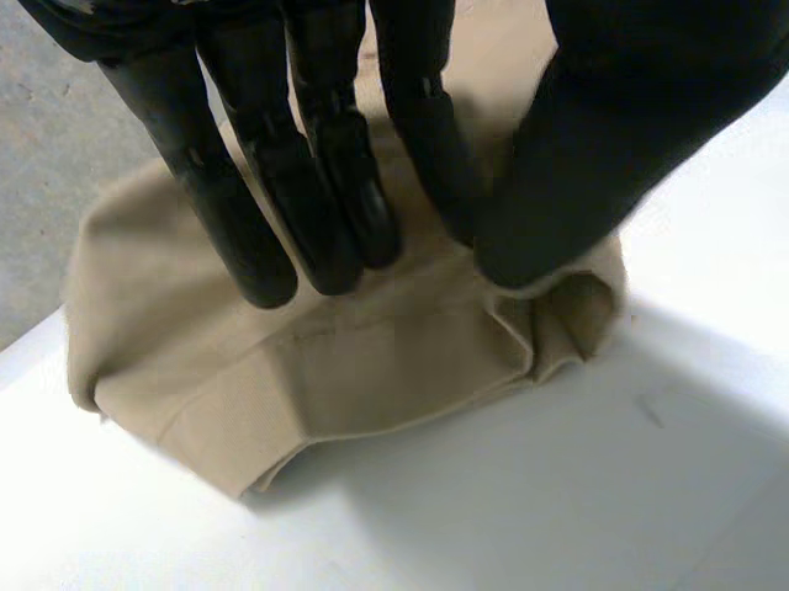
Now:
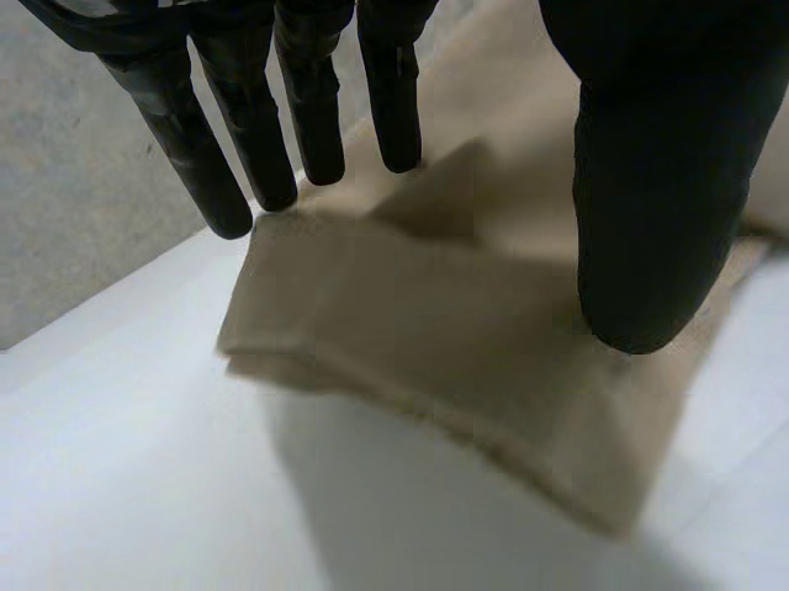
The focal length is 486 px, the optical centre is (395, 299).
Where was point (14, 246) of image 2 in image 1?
[19, 226]
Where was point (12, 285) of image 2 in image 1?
[23, 266]
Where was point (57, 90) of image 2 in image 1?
[40, 55]
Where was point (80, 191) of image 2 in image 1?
[79, 163]
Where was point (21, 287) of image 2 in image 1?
[32, 268]
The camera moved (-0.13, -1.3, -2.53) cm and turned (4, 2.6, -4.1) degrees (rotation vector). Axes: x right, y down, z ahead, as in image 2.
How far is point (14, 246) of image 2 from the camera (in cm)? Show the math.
In image 1: (19, 226)
Lens distortion: small
Without the rotation = (19, 226) rotated by (-4, -2.6, 4.1) degrees = (-8, 230)
Shift in x = -8 - 14 = -22 px
Pixels from centre = -8 - 395 = -403 px
Depth = (focal length * move right - pixels from centre * move ahead) / shift = (486 * (-0.13) - (-403) * (-2.53)) / (-22) = (-63.18 - 1019.59) / (-22) = -1082.77 / (-22) = 49.2 cm
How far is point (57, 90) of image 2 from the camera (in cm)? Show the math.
In image 1: (40, 55)
Lens distortion: small
Without the rotation = (40, 55) rotated by (-4, -2.6, 4.1) degrees = (35, 64)
Shift in y = 64 - 90 = -26 px
Pixels from centre = 64 - 299 = -235 px
Depth = (focal length * move down - pixels from centre * move ahead) / shift = (486 * (-1.3) - (-235) * (-2.53)) / (-26) = (-631.8 - 594.55) / (-26) = -1226.35 / (-26) = 47.2 cm
